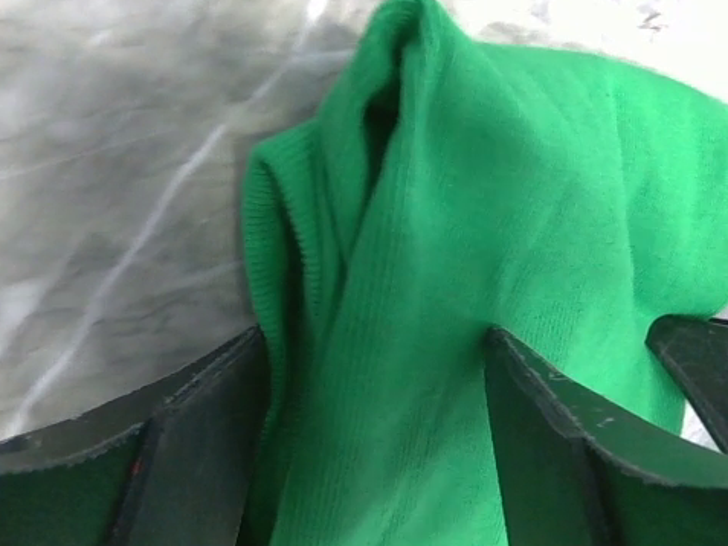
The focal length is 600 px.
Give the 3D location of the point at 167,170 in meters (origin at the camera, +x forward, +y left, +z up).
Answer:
(0.126, 0.041, 0.021)

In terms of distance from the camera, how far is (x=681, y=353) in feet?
0.718

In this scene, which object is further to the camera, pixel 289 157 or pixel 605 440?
pixel 289 157

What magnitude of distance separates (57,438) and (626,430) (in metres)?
0.077

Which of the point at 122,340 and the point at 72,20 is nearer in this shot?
the point at 72,20

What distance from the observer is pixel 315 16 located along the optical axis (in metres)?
0.130

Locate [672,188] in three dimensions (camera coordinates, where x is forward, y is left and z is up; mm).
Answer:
(180, -96, 26)

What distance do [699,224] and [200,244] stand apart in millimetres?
160

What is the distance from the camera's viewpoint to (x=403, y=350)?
134 mm

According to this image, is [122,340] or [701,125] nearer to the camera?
[122,340]

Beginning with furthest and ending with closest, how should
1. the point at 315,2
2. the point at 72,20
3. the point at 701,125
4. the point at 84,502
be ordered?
the point at 701,125 > the point at 315,2 > the point at 72,20 > the point at 84,502

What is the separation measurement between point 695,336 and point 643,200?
0.074m

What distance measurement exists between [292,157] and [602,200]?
8.5 centimetres

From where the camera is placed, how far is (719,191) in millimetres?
194

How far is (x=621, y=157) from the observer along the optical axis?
162 millimetres

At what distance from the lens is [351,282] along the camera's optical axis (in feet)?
0.409

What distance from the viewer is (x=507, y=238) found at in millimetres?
142

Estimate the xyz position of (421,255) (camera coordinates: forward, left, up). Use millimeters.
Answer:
(128, -13, 4)

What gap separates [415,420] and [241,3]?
0.330ft

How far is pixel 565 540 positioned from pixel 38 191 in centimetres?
10.9

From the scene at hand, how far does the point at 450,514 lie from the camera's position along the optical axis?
166 mm

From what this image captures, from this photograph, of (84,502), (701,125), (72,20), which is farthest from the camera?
(701,125)

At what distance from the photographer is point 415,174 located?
12.3cm
